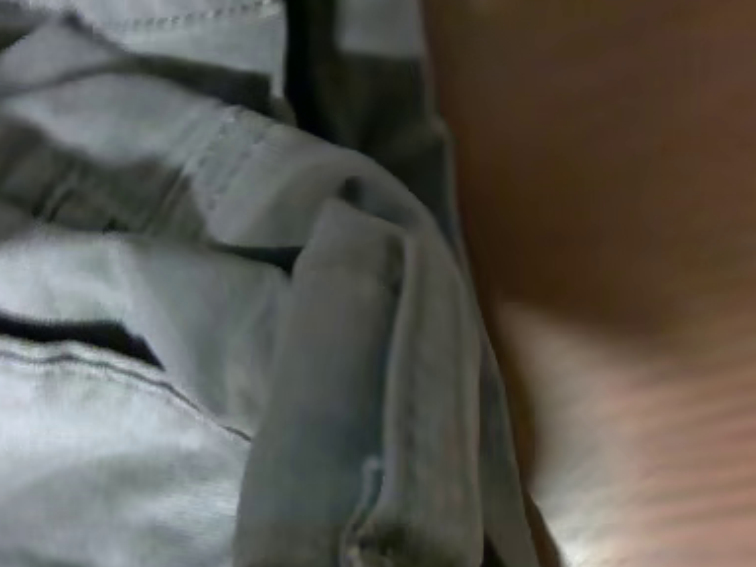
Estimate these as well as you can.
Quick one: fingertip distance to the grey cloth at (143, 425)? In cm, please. 11.0 centimetres
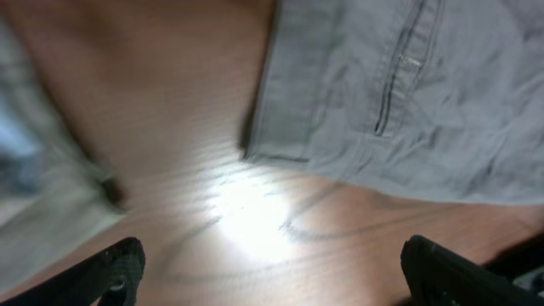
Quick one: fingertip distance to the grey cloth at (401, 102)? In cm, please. 18.7 centimetres
